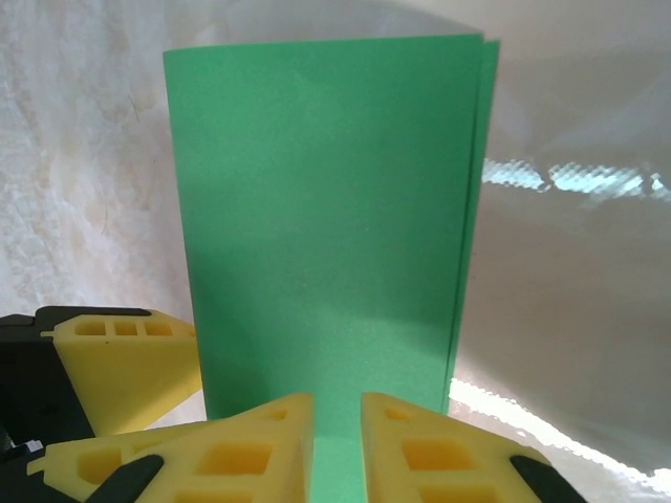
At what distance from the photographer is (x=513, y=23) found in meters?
0.077

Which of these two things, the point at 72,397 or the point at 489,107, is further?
the point at 72,397

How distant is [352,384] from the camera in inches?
4.40

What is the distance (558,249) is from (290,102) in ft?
0.215

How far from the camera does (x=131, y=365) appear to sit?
141 mm

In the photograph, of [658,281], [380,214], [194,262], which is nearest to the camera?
[658,281]

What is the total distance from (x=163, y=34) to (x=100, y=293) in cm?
17.3

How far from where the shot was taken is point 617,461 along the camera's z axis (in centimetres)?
8.4

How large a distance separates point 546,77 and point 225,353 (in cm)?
10.5

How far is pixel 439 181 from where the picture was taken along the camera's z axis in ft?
0.296

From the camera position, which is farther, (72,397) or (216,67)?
(72,397)

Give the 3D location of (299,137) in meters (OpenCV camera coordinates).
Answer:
(-0.009, -0.028, 0.096)

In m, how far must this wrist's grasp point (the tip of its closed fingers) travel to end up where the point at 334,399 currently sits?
0.022

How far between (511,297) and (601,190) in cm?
2.8

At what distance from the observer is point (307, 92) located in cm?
9.3

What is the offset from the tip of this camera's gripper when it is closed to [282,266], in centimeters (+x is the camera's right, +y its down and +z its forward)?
(-1.4, -3.3, 1.2)

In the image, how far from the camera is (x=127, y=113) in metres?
0.181

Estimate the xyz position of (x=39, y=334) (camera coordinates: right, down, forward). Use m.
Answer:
(-0.096, 0.025, 0.132)

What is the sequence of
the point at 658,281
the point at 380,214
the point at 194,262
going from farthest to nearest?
the point at 194,262 → the point at 380,214 → the point at 658,281

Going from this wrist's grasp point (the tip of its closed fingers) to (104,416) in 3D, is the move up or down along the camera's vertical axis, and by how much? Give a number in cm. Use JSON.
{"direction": "down", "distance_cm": 2.0}

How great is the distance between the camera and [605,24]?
69 millimetres

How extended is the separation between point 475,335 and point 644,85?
0.194ft

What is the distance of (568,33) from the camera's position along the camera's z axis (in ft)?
0.237

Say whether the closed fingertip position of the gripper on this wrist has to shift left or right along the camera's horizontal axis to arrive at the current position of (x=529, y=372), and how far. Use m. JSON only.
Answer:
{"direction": "right", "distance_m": 0.043}

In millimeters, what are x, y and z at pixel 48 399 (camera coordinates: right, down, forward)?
(-91, 45, 129)

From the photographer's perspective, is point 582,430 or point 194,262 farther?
point 194,262

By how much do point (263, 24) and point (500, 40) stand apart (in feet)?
0.229
